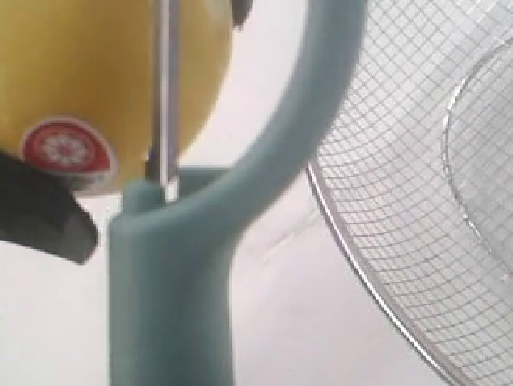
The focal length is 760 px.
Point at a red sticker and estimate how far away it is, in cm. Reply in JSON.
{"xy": [61, 147], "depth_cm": 12.9}
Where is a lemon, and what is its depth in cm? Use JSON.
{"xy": [38, 22], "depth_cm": 11.9}
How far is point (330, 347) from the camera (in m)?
0.37
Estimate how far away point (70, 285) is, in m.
0.48
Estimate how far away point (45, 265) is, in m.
0.49
